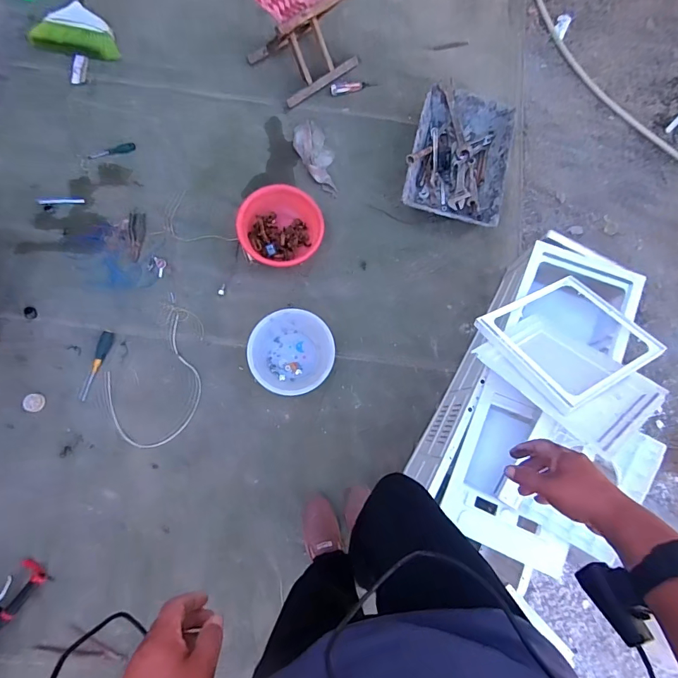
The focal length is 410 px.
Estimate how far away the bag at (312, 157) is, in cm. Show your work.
Edge pixels: (300, 124), (335, 193)
True span across the view ≈ 26.1 cm
Apparent span = sqrt((335 - 300)^2 + (193 - 124)^2) = 77 px
Depth = focal length * true span / apparent span = 410 * 26.1 / 77 = 139.0 cm
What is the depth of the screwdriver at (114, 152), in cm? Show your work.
Edge pixels: (87, 158), (135, 146)
True span across the view ≈ 16.0 cm
Apparent span = sqrt((135 - 87)^2 + (158 - 146)^2) = 49 px
Depth = focal length * true span / apparent span = 410 * 16.0 / 49 = 133.9 cm
